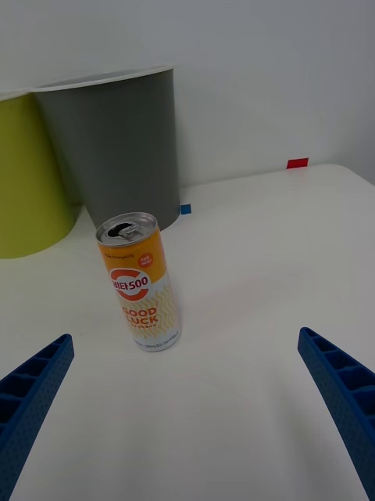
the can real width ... 0.047 m.
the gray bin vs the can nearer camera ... The can.
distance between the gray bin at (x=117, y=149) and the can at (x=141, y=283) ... 0.231 m.
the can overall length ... 0.138 m.
